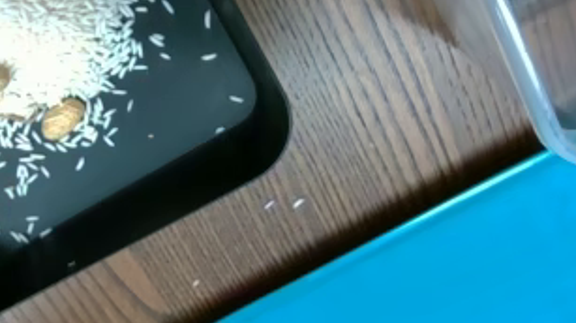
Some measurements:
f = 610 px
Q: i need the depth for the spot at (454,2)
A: 25.2cm.
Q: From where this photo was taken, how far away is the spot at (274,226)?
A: 30.0cm.
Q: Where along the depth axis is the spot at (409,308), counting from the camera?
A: 32.5cm.
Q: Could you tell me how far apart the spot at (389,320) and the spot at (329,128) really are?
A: 11.2cm.
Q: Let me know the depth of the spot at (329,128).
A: 28.5cm.
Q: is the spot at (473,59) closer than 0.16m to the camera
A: No.
